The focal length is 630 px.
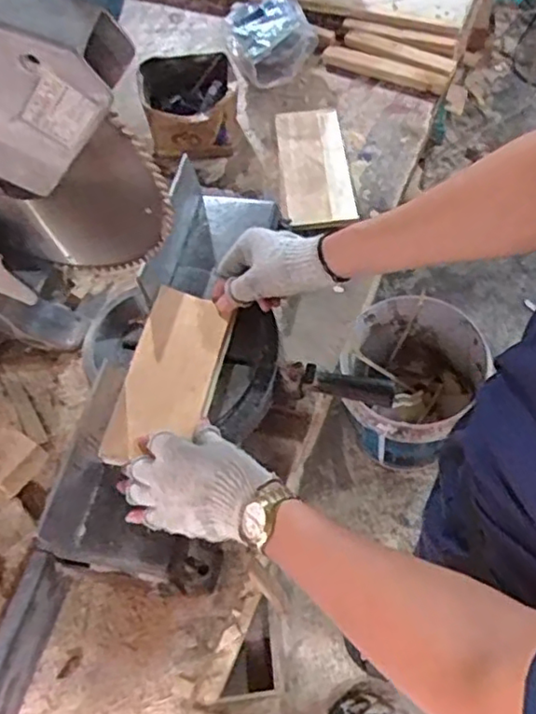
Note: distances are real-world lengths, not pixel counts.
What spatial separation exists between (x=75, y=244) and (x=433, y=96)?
1.926 ft

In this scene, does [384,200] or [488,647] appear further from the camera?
[384,200]

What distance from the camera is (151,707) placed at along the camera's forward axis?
0.598 meters

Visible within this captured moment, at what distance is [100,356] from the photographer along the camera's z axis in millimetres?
714

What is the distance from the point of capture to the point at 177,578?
2.005ft

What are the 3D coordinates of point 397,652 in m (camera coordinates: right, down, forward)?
(0.075, 0.171, 0.357)

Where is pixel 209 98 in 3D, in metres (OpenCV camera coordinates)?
(-0.077, -0.351, 0.865)

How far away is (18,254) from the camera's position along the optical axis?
0.607m

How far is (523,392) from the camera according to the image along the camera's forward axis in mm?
408

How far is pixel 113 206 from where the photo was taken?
52.0 centimetres

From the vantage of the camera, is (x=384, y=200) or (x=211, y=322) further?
(x=384, y=200)

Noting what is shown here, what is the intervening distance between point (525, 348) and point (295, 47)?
0.650 metres

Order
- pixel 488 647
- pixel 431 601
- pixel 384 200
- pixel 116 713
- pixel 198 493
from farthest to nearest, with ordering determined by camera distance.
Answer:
pixel 384 200, pixel 116 713, pixel 198 493, pixel 431 601, pixel 488 647

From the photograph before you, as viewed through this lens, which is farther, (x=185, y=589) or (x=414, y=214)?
(x=185, y=589)

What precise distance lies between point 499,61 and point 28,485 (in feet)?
5.668

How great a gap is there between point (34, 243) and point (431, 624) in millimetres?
444

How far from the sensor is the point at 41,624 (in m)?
0.621

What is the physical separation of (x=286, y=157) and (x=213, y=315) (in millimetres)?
280

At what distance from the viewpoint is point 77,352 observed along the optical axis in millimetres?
712

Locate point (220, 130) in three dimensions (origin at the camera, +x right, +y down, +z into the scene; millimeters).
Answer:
(-61, -301, 842)

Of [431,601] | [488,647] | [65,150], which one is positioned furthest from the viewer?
[65,150]

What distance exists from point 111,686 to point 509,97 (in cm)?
179.0

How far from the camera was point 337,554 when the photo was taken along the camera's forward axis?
437 mm
